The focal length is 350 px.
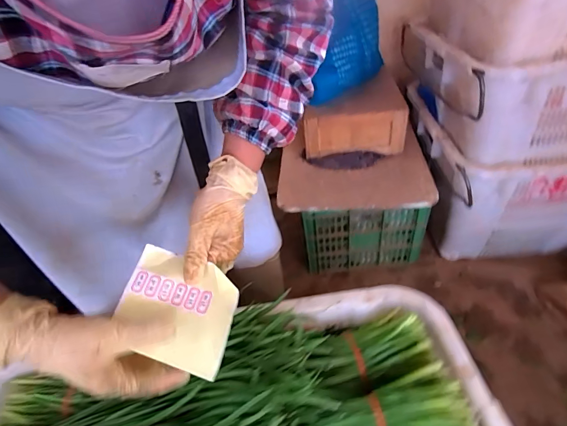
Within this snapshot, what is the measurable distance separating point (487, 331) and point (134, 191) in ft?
2.731

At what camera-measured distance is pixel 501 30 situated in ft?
2.018

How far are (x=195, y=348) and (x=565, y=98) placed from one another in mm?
762

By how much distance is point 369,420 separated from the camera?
413 millimetres

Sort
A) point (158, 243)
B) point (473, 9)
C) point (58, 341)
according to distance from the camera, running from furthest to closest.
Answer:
point (473, 9), point (158, 243), point (58, 341)

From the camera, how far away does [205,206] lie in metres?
0.358

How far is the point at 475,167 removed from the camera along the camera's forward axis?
2.391 ft

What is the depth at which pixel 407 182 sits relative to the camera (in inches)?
33.32

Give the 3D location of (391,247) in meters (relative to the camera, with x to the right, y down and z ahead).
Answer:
(0.290, 0.094, 0.943)

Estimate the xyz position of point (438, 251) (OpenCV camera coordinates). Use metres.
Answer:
(0.431, 0.106, 0.978)

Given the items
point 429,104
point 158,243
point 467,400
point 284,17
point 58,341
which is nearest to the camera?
point 58,341

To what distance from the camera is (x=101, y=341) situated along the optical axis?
308mm

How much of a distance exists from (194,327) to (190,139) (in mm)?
244

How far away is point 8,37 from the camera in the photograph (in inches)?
8.49

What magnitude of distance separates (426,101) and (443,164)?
17.3 centimetres

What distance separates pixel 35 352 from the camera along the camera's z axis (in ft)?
0.963

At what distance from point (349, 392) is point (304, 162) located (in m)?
0.625

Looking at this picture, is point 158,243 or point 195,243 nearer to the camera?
point 195,243

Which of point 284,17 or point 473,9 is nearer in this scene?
point 284,17

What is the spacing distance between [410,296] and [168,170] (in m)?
0.408

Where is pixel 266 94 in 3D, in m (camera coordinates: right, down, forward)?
(-0.018, -0.124, 0.369)

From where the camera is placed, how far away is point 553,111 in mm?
668

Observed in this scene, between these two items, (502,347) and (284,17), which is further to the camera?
(502,347)
